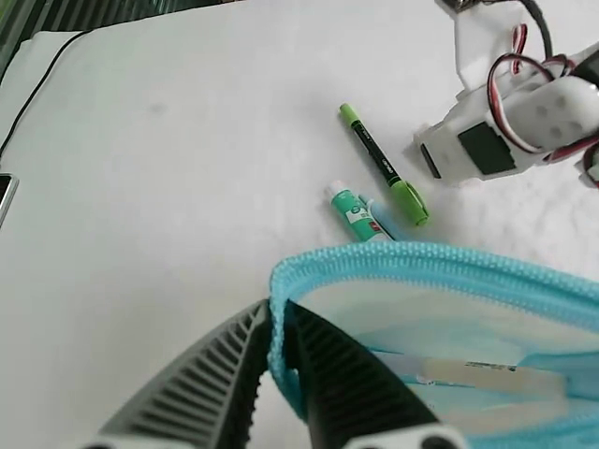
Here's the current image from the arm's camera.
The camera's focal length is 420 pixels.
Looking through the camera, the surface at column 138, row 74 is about 35 cm away.
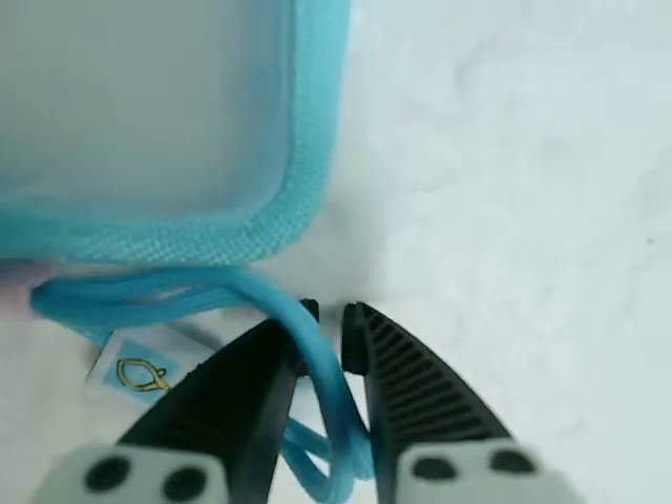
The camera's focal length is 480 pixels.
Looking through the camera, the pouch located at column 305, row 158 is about 13 cm away.
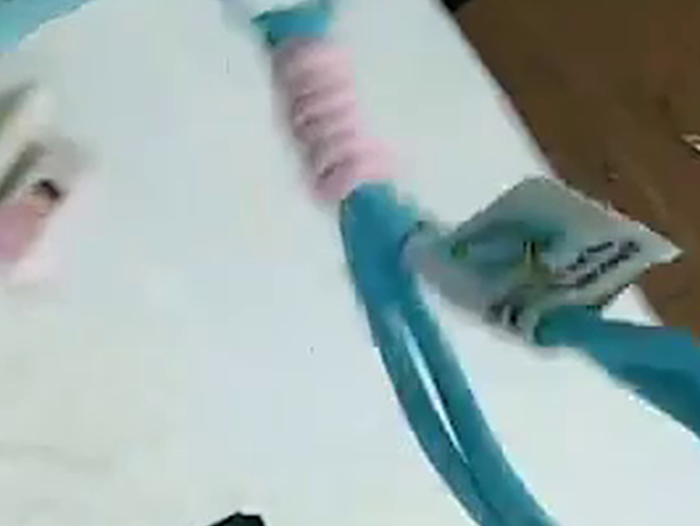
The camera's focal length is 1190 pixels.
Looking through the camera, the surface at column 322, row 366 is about 47 cm away.
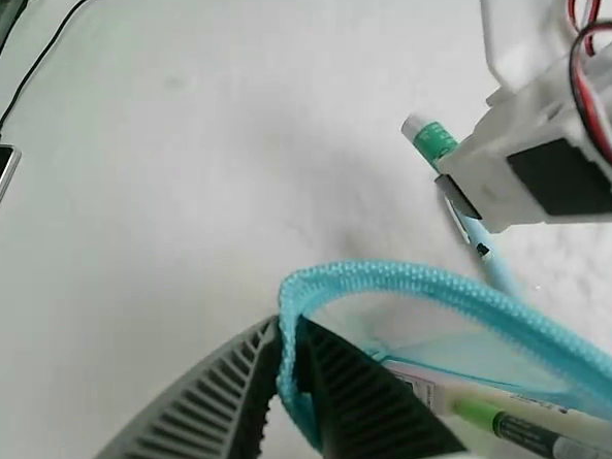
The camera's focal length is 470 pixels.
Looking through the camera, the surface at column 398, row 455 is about 8 cm away.
